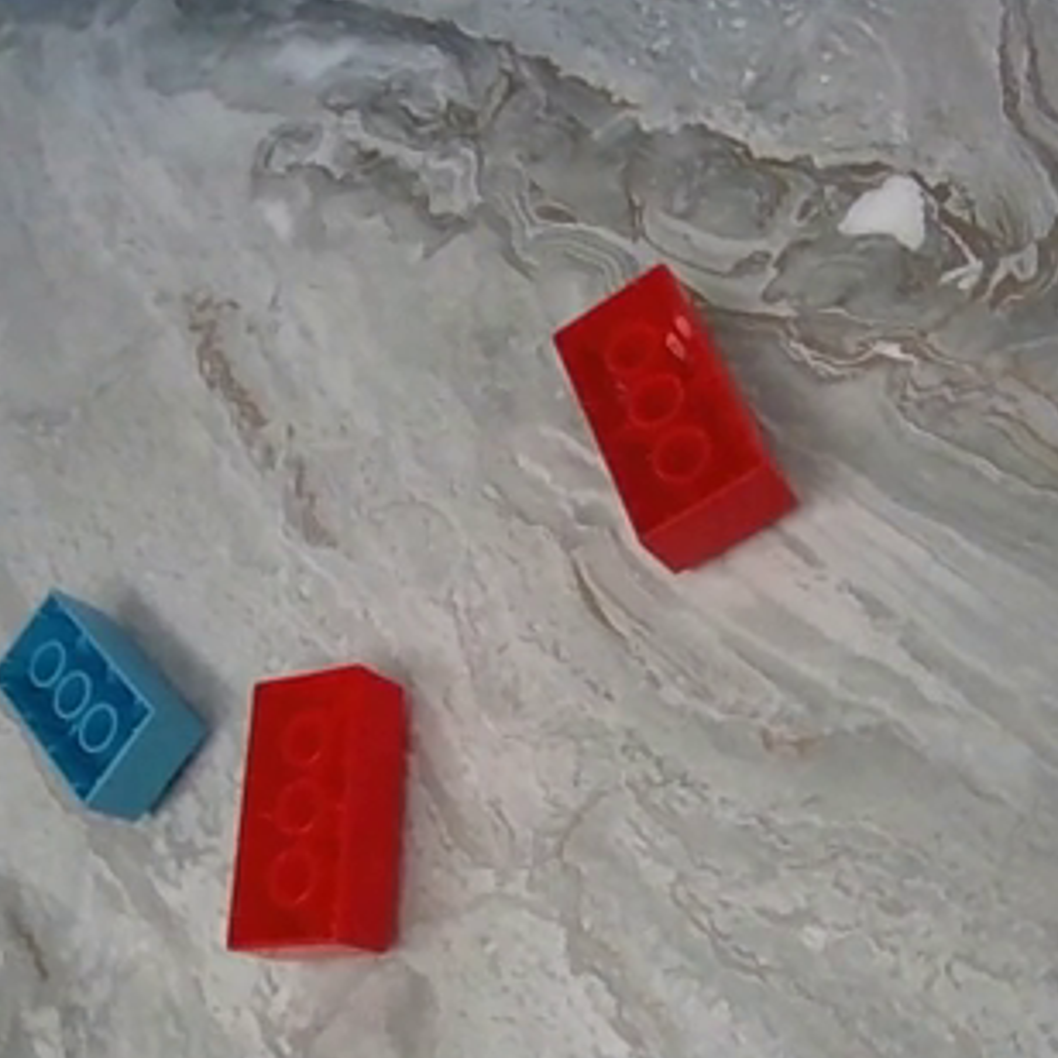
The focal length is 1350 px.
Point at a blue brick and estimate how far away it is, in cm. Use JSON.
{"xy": [87, 695], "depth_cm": 35.5}
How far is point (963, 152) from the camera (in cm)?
30.6
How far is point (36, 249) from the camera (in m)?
0.488
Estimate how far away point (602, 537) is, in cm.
31.8
